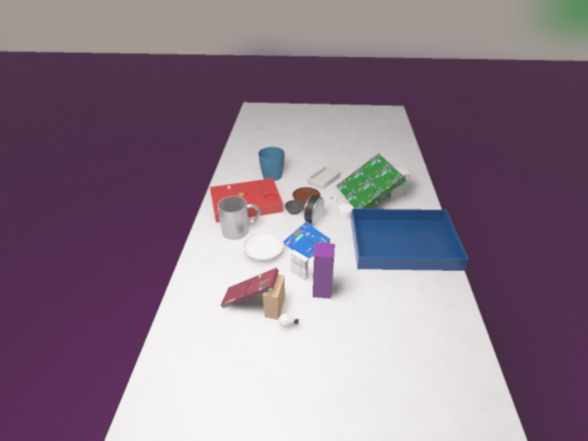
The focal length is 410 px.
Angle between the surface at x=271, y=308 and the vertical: 0°
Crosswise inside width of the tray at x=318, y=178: 54 mm
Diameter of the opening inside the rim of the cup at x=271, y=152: 88 mm
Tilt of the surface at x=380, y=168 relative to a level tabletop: 33°
